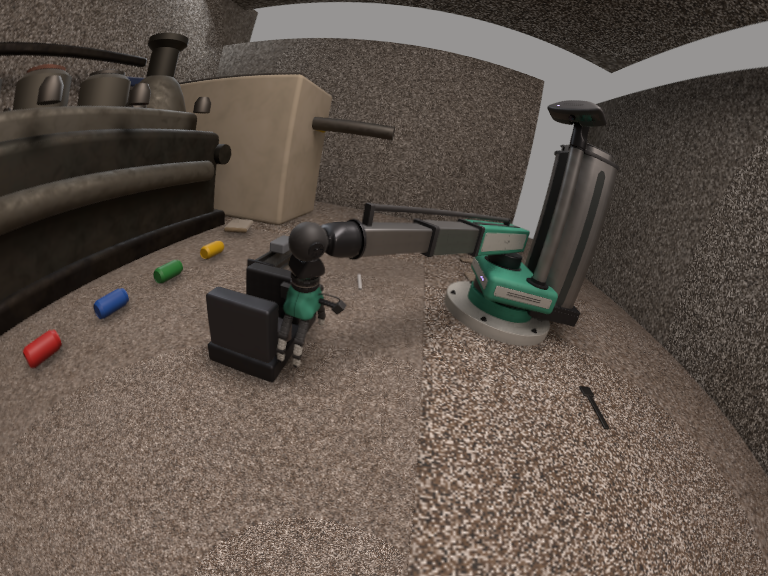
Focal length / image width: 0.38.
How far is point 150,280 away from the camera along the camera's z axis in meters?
0.84

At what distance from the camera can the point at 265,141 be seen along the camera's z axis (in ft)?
5.20

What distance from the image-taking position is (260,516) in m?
0.32

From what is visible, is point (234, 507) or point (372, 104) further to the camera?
point (372, 104)

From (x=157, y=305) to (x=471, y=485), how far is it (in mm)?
971

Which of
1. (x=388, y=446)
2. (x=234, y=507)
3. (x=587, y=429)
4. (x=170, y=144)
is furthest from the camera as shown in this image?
(x=170, y=144)

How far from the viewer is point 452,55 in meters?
2.17

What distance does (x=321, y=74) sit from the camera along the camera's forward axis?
2390mm

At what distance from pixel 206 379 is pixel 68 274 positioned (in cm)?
75.6

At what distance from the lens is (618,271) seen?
1.86 m

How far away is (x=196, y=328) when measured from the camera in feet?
2.27

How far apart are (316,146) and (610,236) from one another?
2579 millimetres

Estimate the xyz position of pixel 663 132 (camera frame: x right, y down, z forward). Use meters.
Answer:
(2.128, -1.184, 1.277)

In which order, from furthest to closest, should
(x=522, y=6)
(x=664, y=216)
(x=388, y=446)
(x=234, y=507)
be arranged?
1. (x=522, y=6)
2. (x=664, y=216)
3. (x=388, y=446)
4. (x=234, y=507)

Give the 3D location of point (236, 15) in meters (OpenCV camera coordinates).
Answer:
(-1.872, -3.459, 2.237)

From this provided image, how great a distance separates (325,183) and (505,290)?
2.41 m

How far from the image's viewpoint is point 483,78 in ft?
7.29

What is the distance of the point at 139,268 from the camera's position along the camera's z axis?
895 mm

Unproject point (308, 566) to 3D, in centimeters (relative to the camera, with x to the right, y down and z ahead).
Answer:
(-10.5, 38.7, 26.8)

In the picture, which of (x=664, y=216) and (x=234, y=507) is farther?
(x=664, y=216)

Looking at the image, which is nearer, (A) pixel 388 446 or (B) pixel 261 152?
(A) pixel 388 446

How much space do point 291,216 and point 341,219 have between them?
47.6 centimetres

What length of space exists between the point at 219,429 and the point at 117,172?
1012 millimetres
